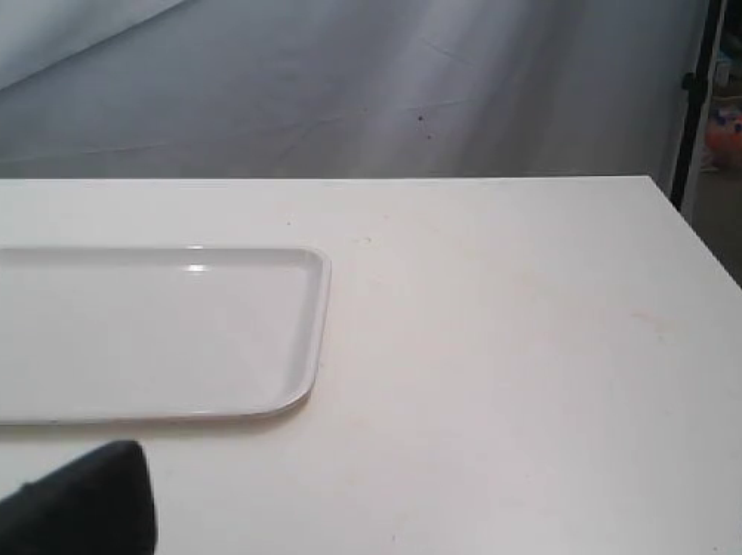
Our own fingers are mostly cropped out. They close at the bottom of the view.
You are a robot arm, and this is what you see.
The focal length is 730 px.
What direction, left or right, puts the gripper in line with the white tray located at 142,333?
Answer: left
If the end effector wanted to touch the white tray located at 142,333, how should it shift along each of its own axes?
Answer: left 192 mm, then down 97 mm, then forward 348 mm
